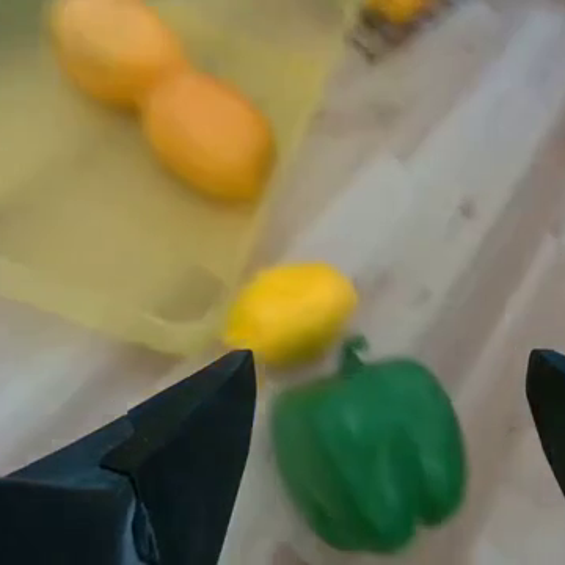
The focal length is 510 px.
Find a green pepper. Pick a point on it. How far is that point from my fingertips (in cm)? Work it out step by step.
Where the fingertips would meet: at (392, 377), depth ≈ 11.0 cm
Green pepper: at (366, 433), depth ≈ 19.5 cm
Forward = object depth - fingertip depth = 19.5 - 11.0 = 8.5 cm
Right of the fingertips ≈ -0.2 cm
Down from the fingertips ≈ 3.7 cm
Total distance = √(forward² + right² + down²) = √(8.5² + (-0.2)² + 3.7²) = 9.3 cm
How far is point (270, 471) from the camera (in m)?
0.248
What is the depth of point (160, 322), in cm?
26.4
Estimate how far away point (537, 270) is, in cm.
34.4
